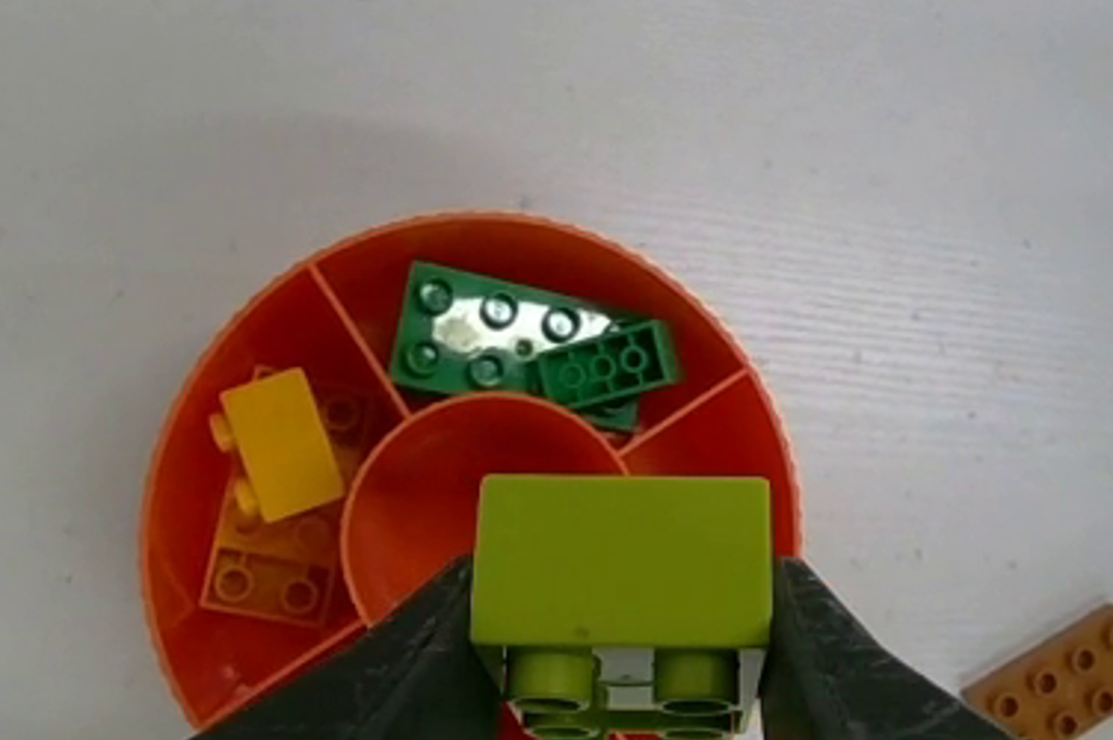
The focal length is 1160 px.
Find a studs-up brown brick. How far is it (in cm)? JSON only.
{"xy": [1087, 673], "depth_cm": 38.4}
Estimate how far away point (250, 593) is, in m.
0.29
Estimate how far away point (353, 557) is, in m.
0.23
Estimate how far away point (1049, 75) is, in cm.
40.5
